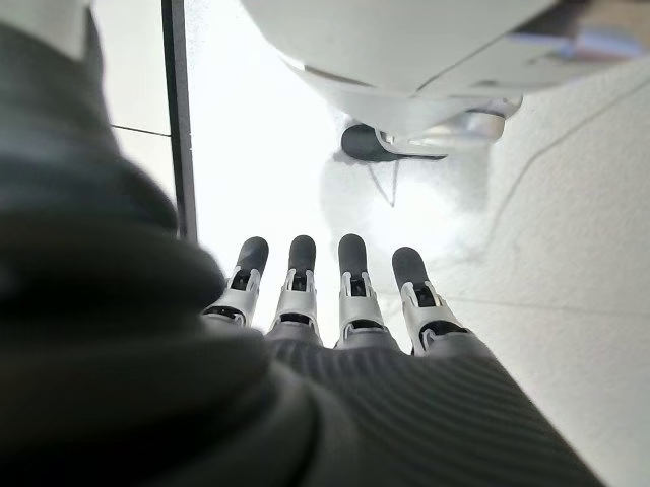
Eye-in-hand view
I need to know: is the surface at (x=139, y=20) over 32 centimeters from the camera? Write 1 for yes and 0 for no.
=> 1
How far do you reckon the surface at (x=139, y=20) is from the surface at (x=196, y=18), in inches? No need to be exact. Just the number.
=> 5
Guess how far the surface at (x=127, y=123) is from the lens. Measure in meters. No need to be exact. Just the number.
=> 0.43
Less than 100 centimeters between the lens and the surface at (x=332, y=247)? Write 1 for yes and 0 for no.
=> 1
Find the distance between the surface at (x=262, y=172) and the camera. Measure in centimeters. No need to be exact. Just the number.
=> 57
